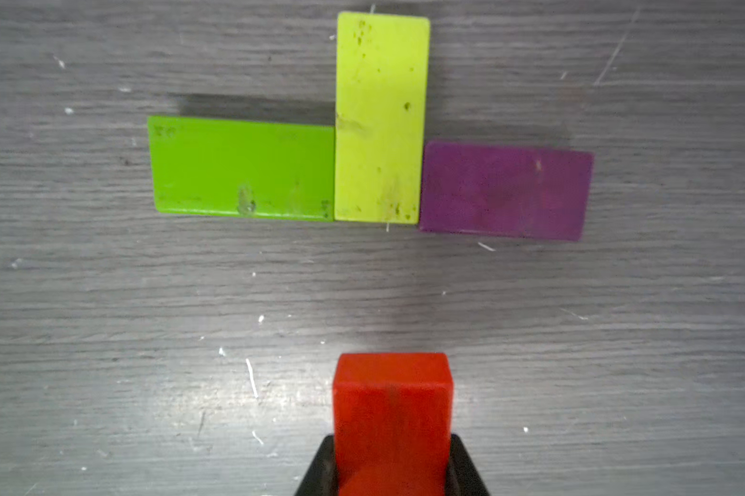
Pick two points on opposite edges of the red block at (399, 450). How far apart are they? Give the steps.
Real size: about 2.7 cm
Opposite edges: (335, 452), (449, 450)
Size in the image = sqrt((449 - 335)^2 + (452 - 450)^2) = 114 px
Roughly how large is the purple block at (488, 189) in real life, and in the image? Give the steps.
Real size: about 5.6 cm
Opposite edges: (421, 185), (587, 197)
Size in the image = sqrt((587 - 421)^2 + (197 - 185)^2) = 166 px
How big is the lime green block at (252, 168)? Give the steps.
Real size: about 5.7 cm
Opposite edges: (152, 163), (333, 173)
Size in the image = sqrt((333 - 152)^2 + (173 - 163)^2) = 181 px
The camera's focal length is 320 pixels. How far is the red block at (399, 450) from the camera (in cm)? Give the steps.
Depth = focal length * real size / size in the image = 320 * 2.7 / 114 = 7.6 cm
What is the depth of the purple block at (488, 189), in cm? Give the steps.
Depth = focal length * real size / size in the image = 320 * 5.6 / 166 = 10.8 cm
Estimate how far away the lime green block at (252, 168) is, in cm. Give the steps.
Depth = focal length * real size / size in the image = 320 * 5.7 / 181 = 10.1 cm
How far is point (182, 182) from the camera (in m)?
0.103
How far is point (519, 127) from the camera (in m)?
0.114
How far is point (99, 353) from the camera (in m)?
0.126
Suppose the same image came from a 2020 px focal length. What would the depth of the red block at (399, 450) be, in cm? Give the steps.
Depth = focal length * real size / size in the image = 2020 * 2.7 / 114 = 47.8 cm
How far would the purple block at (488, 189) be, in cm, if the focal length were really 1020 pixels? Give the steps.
Depth = focal length * real size / size in the image = 1020 * 5.6 / 166 = 34.4 cm
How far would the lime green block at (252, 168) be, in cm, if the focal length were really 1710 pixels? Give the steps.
Depth = focal length * real size / size in the image = 1710 * 5.7 / 181 = 53.9 cm
